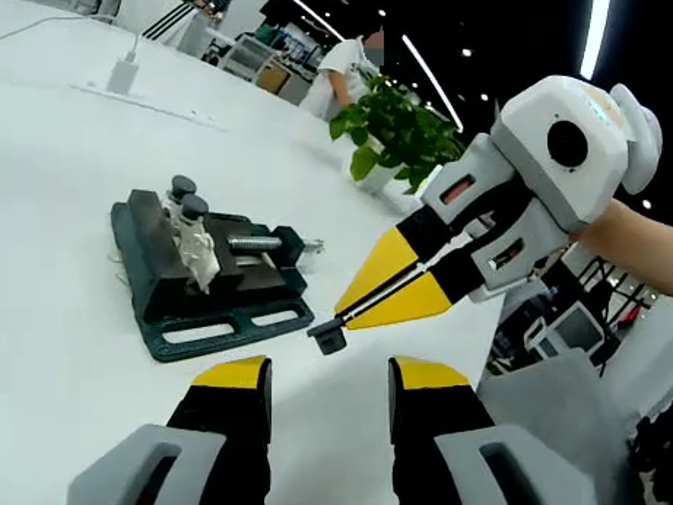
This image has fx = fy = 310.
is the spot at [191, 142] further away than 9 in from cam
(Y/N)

Y

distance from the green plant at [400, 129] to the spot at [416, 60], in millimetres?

It comes to 5431 mm.

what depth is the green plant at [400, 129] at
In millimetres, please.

Its depth is about 705 mm.

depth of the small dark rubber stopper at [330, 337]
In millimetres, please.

Close to 137 mm.

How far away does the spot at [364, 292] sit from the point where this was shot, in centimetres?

Roughly 14.0 cm from the viewpoint.

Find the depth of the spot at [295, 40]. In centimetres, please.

Roughly 461.8 cm.

